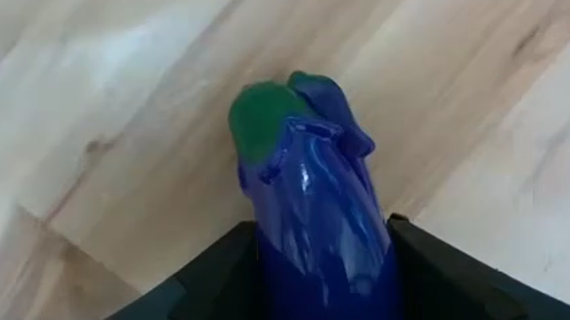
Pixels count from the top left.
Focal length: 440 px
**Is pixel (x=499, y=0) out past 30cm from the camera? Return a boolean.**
False

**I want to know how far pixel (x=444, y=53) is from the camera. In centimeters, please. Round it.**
12cm

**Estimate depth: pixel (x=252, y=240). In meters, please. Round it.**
0.09m

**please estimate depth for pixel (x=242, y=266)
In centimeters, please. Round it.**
8cm

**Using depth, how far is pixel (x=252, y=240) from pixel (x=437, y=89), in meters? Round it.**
0.07m

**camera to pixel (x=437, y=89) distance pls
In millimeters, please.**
119mm

